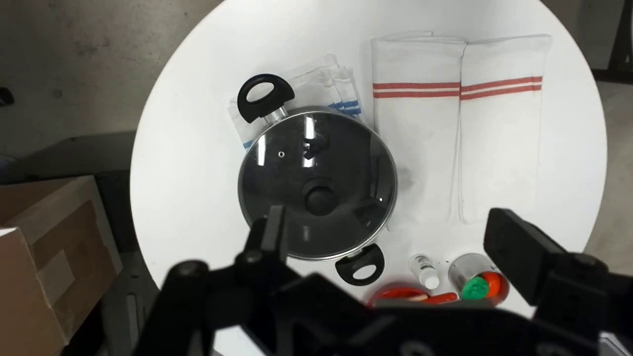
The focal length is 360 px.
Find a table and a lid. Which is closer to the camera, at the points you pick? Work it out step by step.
Table: at (188, 162), depth ≈ 65.6 cm
Lid: at (321, 158), depth ≈ 54.0 cm
Compare the depths: 54.0 < 65.6
Closer to the camera: lid
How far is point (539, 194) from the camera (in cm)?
70.9
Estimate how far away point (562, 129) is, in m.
0.667
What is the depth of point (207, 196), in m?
0.679
